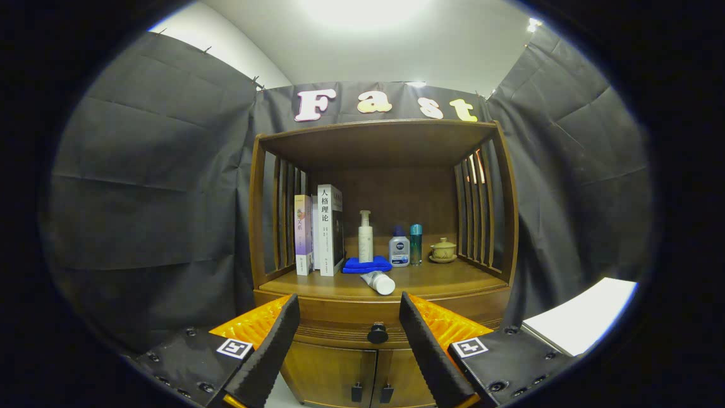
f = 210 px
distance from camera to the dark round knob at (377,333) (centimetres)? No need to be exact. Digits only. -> 29
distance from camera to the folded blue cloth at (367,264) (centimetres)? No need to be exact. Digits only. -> 53
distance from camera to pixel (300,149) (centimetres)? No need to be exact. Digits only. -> 51
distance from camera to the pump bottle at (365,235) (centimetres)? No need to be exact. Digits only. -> 60
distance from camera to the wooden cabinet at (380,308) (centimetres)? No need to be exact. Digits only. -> 33
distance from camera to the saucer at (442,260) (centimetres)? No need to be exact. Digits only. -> 57
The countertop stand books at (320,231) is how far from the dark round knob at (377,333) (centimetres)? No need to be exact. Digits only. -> 31
